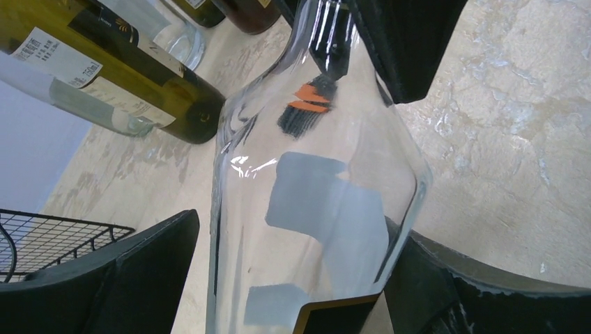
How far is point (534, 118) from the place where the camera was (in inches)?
7.40

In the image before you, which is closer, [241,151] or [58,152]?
[241,151]

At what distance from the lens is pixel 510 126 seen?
0.636 ft

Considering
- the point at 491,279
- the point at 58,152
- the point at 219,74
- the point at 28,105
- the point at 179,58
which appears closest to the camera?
the point at 491,279

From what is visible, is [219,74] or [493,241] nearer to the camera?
[493,241]

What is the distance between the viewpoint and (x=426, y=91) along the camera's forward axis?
0.092m

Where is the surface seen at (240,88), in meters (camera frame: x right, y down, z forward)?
(-0.070, -0.095, 0.355)

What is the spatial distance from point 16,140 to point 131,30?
0.417m

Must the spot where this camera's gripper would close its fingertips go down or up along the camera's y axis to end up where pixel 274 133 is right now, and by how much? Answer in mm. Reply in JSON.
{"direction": "up", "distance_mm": 34}

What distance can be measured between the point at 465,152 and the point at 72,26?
0.980 ft

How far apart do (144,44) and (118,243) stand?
9.16 inches

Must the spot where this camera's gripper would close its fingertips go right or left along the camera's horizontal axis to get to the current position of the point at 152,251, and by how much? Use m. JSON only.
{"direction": "left", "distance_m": 0.044}

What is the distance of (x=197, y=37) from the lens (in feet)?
1.377

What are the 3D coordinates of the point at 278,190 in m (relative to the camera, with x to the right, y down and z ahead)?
(-0.005, 0.006, 0.079)

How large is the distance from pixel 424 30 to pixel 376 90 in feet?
0.062

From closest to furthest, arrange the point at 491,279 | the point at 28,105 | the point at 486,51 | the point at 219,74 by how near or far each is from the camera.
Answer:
the point at 491,279 → the point at 486,51 → the point at 219,74 → the point at 28,105

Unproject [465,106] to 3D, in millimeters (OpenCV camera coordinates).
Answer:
(118, -44, 213)

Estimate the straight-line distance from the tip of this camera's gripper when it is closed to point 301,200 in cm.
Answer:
7.1

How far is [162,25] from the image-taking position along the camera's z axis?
15.29 inches

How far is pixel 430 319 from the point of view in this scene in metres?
0.086

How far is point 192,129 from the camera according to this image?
0.330 m

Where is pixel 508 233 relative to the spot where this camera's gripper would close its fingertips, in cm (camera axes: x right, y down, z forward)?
(13.1, 1.4, 2.7)

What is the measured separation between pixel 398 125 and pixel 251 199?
48mm

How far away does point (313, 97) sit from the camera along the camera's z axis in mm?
80

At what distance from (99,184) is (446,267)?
517 millimetres

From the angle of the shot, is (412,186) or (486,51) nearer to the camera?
(412,186)

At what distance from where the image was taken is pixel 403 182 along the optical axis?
8.5cm
